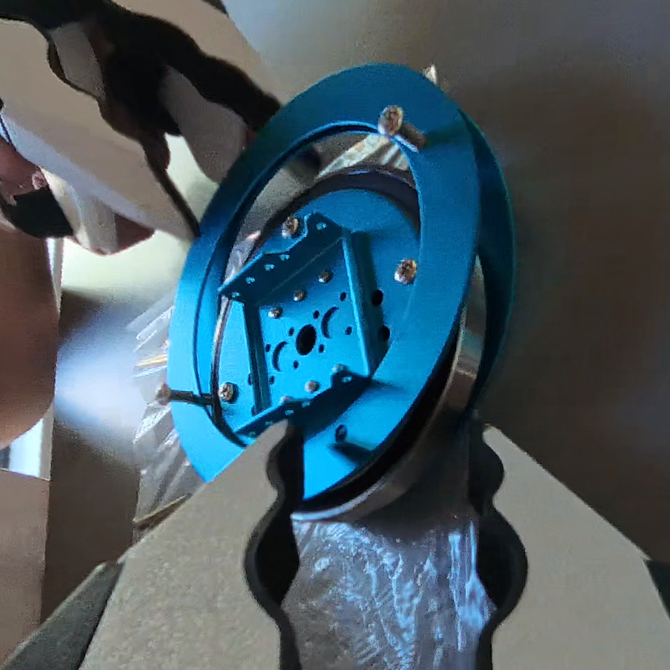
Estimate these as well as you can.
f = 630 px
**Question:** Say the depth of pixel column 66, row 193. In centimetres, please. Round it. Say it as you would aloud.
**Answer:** Twenty-five centimetres

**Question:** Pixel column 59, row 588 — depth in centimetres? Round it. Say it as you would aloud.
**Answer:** Thirty-one centimetres

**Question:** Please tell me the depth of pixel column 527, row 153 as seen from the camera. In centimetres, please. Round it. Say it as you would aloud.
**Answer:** Eighteen centimetres

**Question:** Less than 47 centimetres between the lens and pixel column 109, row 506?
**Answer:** Yes

